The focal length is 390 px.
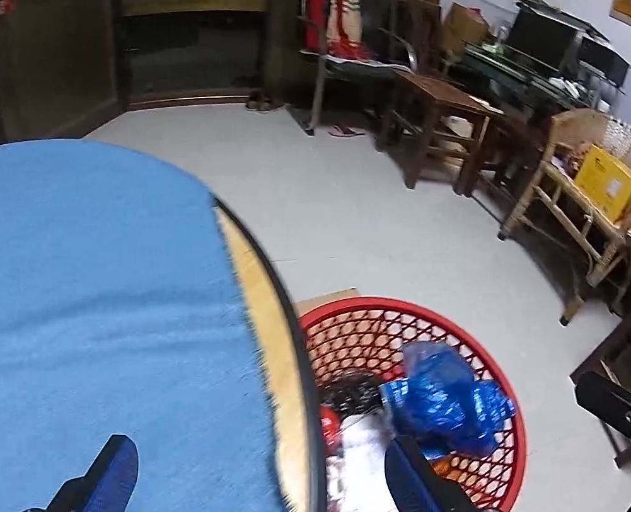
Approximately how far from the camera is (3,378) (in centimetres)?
18.5

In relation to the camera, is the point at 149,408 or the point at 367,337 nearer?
the point at 149,408

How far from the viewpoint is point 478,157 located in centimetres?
180.1

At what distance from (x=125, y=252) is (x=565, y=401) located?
4.338 feet

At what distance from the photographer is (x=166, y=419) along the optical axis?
193 mm

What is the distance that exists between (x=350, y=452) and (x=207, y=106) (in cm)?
244.2

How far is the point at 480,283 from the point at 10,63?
7.139 ft

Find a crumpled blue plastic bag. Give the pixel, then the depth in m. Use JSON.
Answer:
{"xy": [445, 402], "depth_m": 0.295}

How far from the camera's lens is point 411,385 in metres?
0.308

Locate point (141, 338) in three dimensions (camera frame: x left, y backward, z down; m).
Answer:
(0.114, -0.232, 0.052)

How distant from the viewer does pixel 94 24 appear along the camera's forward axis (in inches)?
63.54

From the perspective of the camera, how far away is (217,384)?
0.217 m

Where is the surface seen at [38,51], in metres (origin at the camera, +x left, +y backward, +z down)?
(1.220, -1.314, -1.083)

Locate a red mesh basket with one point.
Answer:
(499, 474)

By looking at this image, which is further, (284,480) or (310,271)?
(310,271)

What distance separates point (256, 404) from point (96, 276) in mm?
167

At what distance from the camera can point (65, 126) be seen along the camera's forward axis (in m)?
1.690

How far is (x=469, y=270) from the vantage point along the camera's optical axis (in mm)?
1431

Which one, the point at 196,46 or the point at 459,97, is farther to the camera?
the point at 196,46
